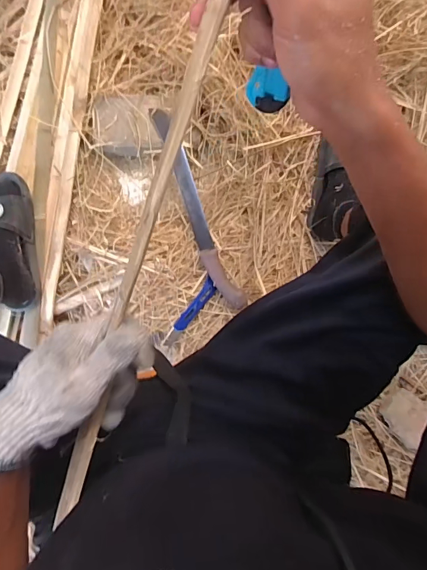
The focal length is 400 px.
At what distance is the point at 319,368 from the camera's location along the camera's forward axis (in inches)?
17.08

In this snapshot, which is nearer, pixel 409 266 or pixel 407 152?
pixel 407 152

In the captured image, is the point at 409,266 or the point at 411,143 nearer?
the point at 411,143

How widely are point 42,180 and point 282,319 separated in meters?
0.568

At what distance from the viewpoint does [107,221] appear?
0.787m

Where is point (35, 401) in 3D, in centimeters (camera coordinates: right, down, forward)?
(-13.1, 8.6, 29.4)

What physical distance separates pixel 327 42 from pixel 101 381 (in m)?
0.262

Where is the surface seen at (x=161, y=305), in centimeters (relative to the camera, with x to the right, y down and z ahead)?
(-10.4, 4.1, 79.8)

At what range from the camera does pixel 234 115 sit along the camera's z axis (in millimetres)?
746

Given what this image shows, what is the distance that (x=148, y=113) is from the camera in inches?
30.12

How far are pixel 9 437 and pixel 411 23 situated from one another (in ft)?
2.853

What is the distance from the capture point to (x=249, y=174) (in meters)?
0.788

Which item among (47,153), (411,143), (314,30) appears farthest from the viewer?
(47,153)

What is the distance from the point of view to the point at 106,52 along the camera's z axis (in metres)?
0.764

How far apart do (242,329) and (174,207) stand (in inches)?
16.19

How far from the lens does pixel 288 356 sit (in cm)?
44.1

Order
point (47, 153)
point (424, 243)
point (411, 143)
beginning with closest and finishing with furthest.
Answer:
point (411, 143) → point (424, 243) → point (47, 153)

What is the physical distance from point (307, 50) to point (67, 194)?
0.651 m

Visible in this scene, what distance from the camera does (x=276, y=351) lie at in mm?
445

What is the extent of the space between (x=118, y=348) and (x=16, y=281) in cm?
49.3

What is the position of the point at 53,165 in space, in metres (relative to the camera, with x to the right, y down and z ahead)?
(-0.308, -0.230, 0.765)

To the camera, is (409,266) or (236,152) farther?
(236,152)

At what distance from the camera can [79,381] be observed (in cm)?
29.4
